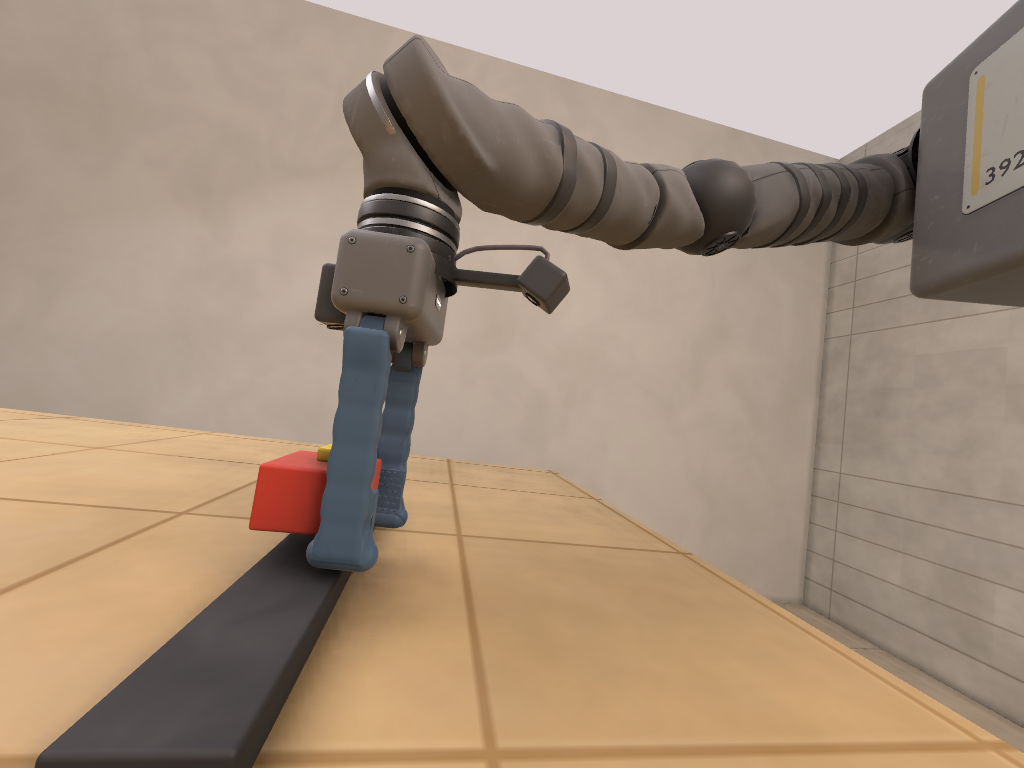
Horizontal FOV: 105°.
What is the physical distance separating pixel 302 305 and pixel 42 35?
1.495 metres

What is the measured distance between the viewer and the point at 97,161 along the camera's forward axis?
1.641m

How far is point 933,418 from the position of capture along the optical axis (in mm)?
1714

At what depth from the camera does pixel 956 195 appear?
0.413 metres

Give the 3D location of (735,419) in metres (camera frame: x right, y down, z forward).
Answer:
(1.223, 0.194, 2.139)

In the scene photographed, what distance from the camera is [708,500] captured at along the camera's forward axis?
2087 mm

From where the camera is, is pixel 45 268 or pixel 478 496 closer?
pixel 478 496

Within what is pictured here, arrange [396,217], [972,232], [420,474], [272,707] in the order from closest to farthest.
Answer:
[272,707] < [396,217] < [972,232] < [420,474]

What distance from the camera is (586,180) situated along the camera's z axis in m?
0.308

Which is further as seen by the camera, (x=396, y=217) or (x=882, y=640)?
(x=882, y=640)

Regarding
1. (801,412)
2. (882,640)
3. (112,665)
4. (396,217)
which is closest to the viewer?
(112,665)

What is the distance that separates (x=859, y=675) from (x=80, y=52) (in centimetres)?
291.7

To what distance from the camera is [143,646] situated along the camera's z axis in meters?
0.160

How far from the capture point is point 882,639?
1.777 m

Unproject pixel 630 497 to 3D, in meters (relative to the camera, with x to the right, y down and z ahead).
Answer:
(0.609, 0.583, 2.008)

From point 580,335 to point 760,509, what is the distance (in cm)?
138.6

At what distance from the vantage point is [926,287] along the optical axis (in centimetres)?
43.8

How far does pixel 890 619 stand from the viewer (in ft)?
5.770

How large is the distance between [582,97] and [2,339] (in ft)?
9.147

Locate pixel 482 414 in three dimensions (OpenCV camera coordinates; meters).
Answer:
(-0.143, 0.147, 1.888)

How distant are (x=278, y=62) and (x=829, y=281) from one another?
3.096 m

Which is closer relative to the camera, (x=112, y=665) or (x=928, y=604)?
(x=112, y=665)

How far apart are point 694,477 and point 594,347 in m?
0.879
